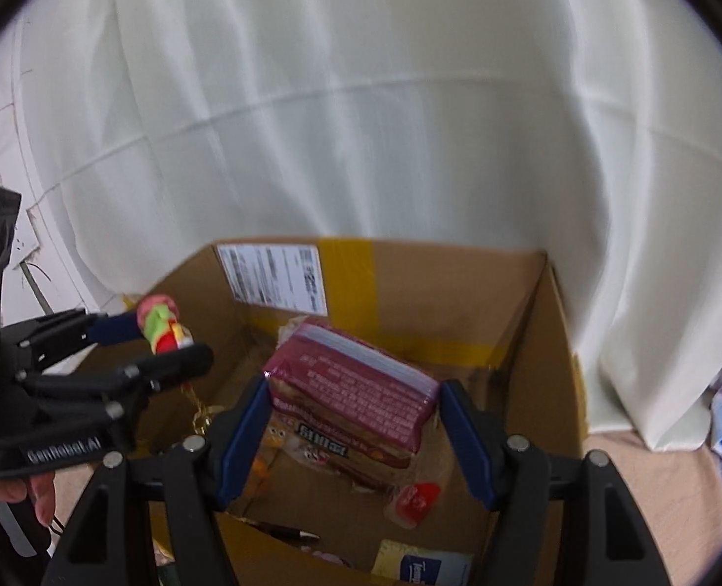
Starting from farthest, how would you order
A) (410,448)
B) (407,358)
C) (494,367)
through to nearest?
1. (407,358)
2. (494,367)
3. (410,448)

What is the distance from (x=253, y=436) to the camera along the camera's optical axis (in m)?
0.08

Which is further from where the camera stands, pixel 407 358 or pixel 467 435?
pixel 407 358

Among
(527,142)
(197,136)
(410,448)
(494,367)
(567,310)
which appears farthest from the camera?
(494,367)

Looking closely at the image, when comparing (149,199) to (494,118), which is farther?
(149,199)

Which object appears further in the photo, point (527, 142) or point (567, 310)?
point (567, 310)

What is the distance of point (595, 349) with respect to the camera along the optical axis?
6.94 inches

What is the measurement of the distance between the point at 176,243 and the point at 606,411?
1.715 feet

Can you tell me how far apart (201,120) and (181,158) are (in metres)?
0.05

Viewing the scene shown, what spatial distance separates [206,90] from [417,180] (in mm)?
198

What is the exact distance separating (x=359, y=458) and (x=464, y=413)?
1.66 inches

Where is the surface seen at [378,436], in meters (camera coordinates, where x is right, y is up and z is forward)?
(0.006, -0.045, 0.088)

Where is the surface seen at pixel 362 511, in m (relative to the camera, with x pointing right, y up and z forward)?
(0.002, -0.183, 0.205)

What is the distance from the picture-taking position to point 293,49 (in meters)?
0.17

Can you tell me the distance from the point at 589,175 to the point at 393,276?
17.5 centimetres

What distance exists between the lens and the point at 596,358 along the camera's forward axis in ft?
0.75

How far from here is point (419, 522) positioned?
191mm

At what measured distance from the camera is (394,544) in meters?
0.17

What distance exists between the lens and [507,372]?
260 mm

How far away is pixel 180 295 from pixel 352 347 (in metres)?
0.24

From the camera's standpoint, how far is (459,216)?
0.740 ft

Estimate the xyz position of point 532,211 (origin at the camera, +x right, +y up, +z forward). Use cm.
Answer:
(11.8, 5.7, 17.8)

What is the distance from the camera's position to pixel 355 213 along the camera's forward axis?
25.5 cm
